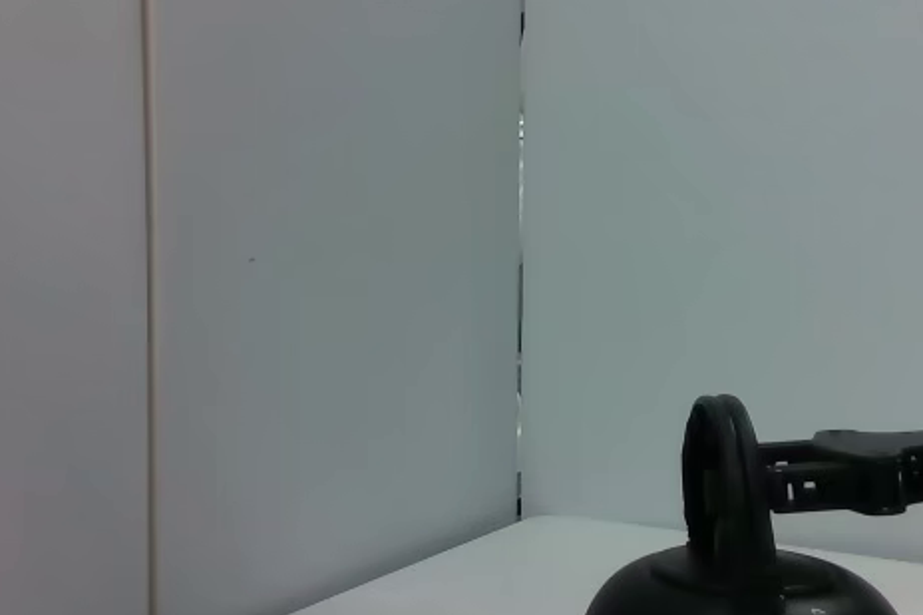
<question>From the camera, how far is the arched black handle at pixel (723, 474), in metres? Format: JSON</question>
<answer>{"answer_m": 0.463}</answer>
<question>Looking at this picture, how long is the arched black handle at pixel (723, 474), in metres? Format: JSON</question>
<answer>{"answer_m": 0.076}</answer>
